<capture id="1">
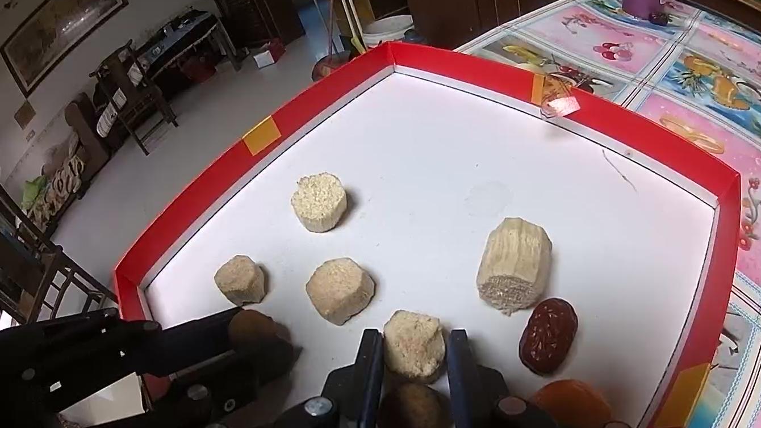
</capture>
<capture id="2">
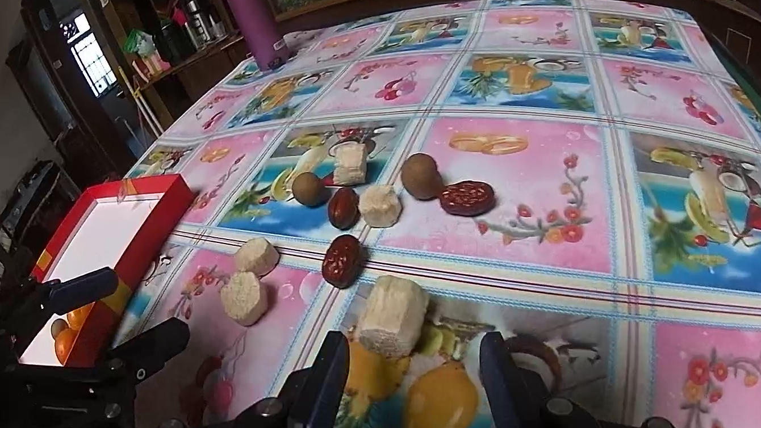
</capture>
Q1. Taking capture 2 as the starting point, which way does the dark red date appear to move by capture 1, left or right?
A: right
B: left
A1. A

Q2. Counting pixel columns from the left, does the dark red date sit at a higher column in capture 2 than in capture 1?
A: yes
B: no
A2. B

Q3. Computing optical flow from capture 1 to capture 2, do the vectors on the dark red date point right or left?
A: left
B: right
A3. A

